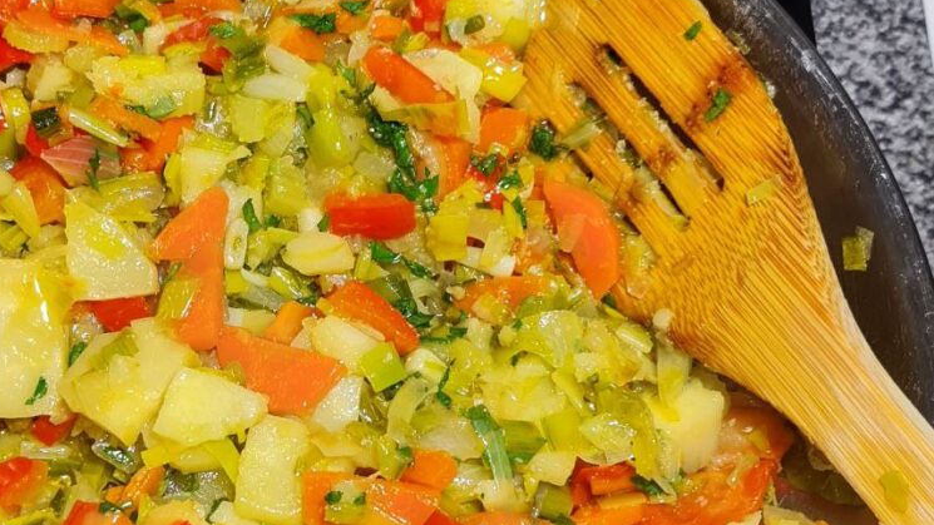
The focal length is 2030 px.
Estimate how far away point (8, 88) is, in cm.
43.3
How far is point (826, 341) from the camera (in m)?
0.40
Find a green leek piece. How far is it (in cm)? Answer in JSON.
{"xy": [492, 442], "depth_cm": 41.9}
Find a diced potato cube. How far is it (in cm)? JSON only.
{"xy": [15, 338], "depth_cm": 40.8}
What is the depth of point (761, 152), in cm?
41.1
